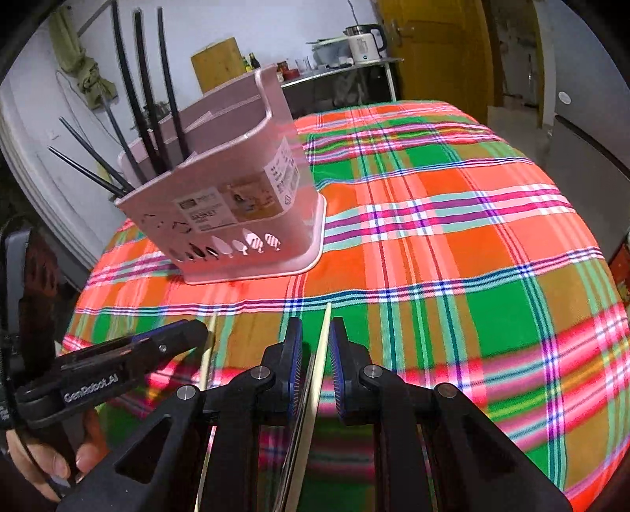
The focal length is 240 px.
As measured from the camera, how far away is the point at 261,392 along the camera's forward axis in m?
0.07

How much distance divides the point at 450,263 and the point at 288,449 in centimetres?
15.4

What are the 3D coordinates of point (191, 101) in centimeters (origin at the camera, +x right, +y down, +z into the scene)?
(-81.5, -108.8, 119.7)

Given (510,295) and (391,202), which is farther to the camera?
(391,202)

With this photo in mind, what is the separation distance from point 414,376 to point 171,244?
0.673 feet

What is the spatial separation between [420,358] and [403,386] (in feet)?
0.19

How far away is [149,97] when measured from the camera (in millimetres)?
88

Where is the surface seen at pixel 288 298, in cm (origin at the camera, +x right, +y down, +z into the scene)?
(-1.8, 2.5, 17.3)

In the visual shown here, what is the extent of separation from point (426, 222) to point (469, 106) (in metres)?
1.90

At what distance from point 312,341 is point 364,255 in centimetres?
7.3

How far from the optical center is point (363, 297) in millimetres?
154

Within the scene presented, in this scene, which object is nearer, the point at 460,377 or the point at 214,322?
the point at 460,377

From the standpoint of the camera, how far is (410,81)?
3.529 feet

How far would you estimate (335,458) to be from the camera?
0.10 metres

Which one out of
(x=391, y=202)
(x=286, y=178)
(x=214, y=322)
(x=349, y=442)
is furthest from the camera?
(x=391, y=202)

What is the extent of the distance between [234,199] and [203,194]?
2.1cm

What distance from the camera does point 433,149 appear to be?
0.754 ft

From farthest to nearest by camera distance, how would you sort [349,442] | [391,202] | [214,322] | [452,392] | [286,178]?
1. [391,202]
2. [214,322]
3. [286,178]
4. [349,442]
5. [452,392]

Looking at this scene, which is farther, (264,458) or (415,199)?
(415,199)

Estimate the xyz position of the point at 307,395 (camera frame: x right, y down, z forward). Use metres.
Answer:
(-0.003, 0.074, 0.123)

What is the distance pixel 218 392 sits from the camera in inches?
2.84

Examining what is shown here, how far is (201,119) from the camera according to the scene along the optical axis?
0.17 metres

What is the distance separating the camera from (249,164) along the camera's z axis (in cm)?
11.9
